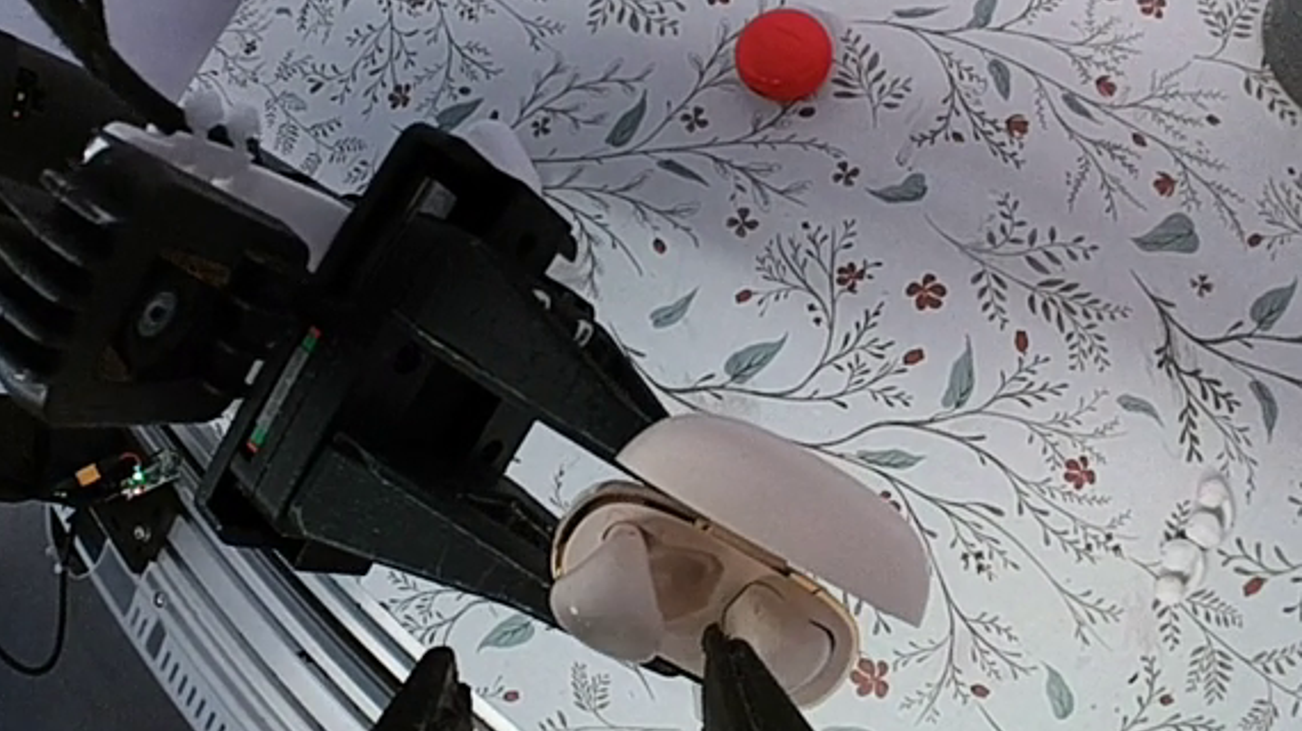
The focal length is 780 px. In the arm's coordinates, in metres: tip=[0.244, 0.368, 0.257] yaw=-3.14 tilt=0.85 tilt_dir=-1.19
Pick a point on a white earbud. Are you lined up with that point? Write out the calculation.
White earbud: at (604, 601)
Spot straight below the gripper: (613, 663)
Gap right in the picture ≈ 0.000 m
Gap up in the picture ≈ 0.010 m
Picture right, in the arm's axes = (cos(yaw), sin(yaw)) = (cos(-3.14), sin(-3.14)) = (-1.000, -0.002)
Picture up, in the arm's axes = (-sin(yaw), cos(yaw)) = (0.002, -1.000)
Move = gap right × picture right + gap up × picture up = 0.000 × (-1.000, -0.002) + 0.010 × (0.002, -1.000) = (0.000, -0.010) m
Target = tip + move = (0.244, 0.368) + (0.000, -0.010) = (0.244, 0.358) m
Length of the move = √(0.000² + (-0.010)²) = 0.010 m
Lined up (within 0.02 m)? 0.010 < 0.02, so yes
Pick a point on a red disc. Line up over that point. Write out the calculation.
Red disc: at (786, 49)
Spot straight below the gripper: (613, 663)
Gap right in the picture ≈ 0.019 m
Gap up in the picture ≈ 0.238 m
Picture right, in the arm's axes = (cos(yaw), sin(yaw)) = (cos(-3.14), sin(-3.14)) = (-1.000, -0.002)
Picture up, in the arm's axes = (-sin(yaw), cos(yaw)) = (0.002, -1.000)
Move = gap right × picture right + gap up × picture up = 0.019 × (-1.000, -0.002) + 0.238 × (0.002, -1.000) = (-0.019, -0.238) m
Target = tip + move = (0.244, 0.368) + (-0.019, -0.238) = (0.225, 0.130) m
Length of the move = √((-0.019)² + (-0.238)²) = 0.239 m
Lined up to begin with (within 0.02 m)? 0.239 ≥ 0.02, so no
